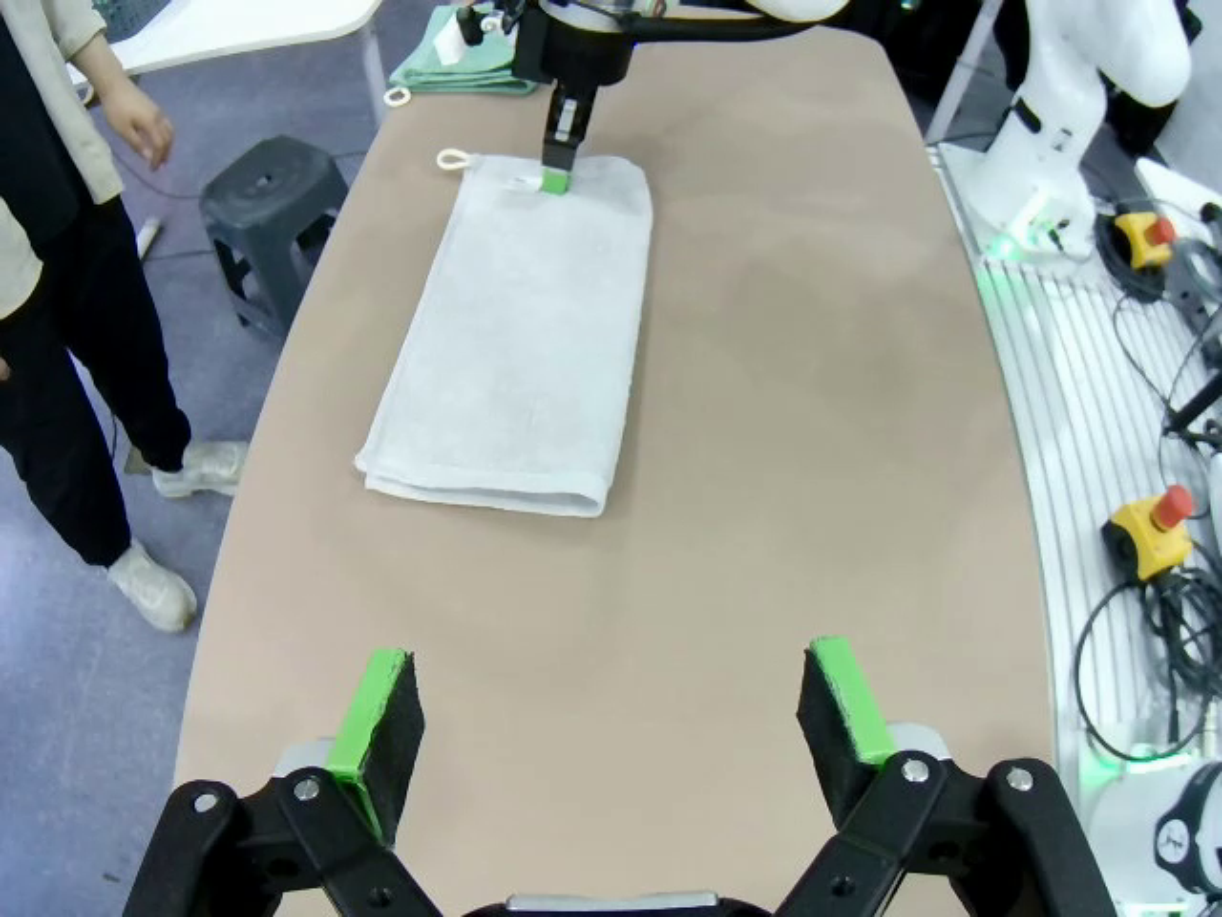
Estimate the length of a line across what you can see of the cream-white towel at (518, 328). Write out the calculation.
Actual span ~ 17.3 cm
Edges: (417, 313), (634, 346)
Span in the image = sqrt((634 - 417)**2 + (346 - 313)**2) = 219 px
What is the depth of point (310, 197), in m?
1.264
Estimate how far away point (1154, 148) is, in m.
2.013
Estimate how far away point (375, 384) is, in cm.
49.9
